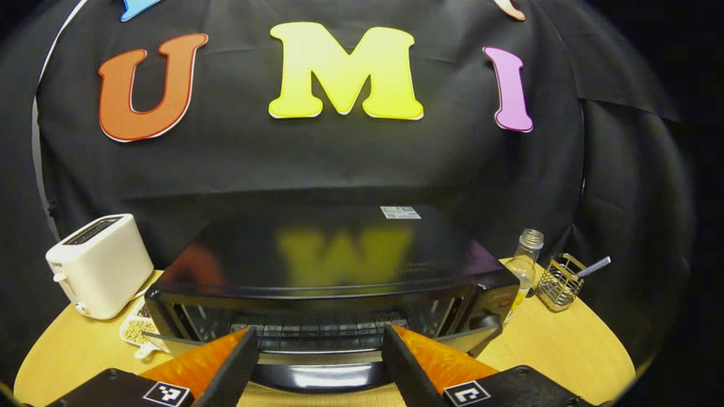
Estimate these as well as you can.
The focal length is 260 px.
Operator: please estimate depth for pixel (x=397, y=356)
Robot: Pixel (x=397, y=356) sits about 10.9 centimeters away.
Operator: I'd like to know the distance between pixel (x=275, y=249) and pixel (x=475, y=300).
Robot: Approximately 18.3 centimeters.
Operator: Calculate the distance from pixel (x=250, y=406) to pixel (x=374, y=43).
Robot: roughly 75.5 centimeters
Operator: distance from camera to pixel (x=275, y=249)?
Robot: It's about 22.4 centimeters away.
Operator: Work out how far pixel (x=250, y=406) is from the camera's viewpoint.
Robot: Its depth is about 18.5 centimeters.
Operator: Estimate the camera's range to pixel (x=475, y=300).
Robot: Somewhere near 18.1 centimeters.
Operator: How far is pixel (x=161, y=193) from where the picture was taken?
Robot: Pixel (x=161, y=193) sits about 43.7 centimeters away.
